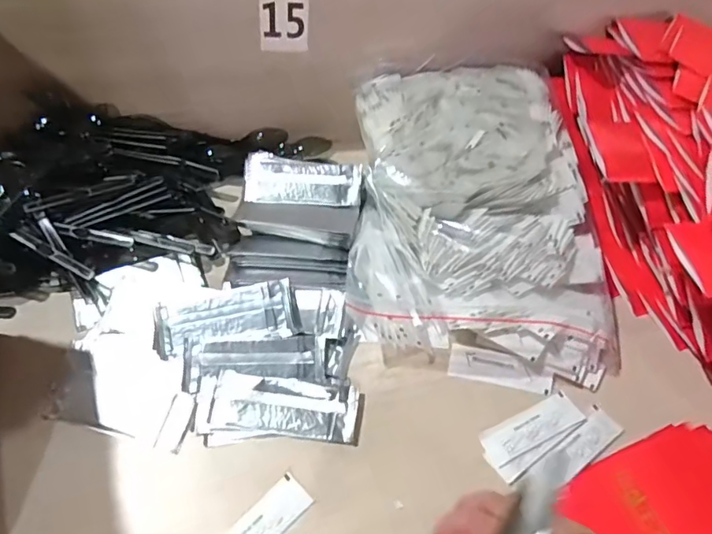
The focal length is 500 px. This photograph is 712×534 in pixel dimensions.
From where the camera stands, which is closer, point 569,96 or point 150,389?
point 150,389

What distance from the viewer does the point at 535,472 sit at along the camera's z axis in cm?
39.6

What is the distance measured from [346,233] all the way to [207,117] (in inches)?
9.30

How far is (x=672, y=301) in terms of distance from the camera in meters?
0.483

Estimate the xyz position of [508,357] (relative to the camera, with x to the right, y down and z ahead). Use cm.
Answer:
(14.0, 8.4, 45.9)

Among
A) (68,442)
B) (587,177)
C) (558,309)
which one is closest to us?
(68,442)

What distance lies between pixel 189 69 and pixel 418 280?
0.352 meters

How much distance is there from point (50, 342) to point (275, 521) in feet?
0.863

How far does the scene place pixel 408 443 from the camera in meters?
0.424

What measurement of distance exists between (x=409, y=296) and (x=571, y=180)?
0.210 m

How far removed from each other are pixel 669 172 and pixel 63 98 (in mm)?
613

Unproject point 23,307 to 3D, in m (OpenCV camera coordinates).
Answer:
(-0.322, 0.039, 0.484)

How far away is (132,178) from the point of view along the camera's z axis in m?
0.512

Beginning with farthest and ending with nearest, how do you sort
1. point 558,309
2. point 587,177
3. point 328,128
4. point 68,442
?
point 328,128, point 587,177, point 558,309, point 68,442

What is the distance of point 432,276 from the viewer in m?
0.471

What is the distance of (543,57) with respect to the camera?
0.583 metres

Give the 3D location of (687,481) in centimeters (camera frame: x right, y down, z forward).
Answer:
(25.7, 16.7, 38.8)

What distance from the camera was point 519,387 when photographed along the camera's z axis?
1.470 ft

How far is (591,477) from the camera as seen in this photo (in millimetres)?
396

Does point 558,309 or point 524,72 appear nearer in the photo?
point 558,309

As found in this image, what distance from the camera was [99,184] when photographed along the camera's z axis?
1.634ft

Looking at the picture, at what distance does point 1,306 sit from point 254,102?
34.0cm

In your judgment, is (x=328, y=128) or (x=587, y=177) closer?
(x=587, y=177)
